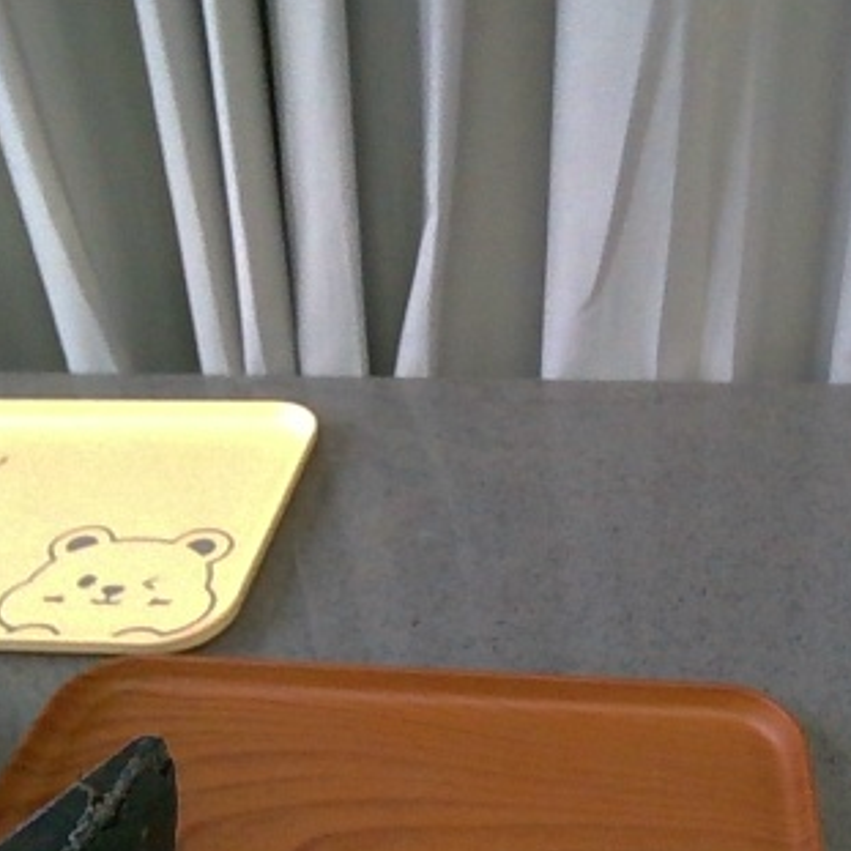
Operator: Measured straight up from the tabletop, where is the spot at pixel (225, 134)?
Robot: 16.1 centimetres
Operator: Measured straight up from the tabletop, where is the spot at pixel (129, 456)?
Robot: 0.0 centimetres
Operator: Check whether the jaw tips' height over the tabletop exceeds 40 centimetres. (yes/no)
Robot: No
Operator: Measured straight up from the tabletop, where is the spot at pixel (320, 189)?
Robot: 13.0 centimetres
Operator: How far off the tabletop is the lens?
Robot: 31.9 centimetres
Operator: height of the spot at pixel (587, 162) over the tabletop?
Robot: 14.9 centimetres
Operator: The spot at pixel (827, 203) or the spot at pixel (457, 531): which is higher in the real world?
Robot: The spot at pixel (827, 203)
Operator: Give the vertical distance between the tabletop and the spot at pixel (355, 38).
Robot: 21.0 centimetres
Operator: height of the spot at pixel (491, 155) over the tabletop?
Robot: 14.5 centimetres
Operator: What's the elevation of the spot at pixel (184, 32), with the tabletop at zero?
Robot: 21.5 centimetres
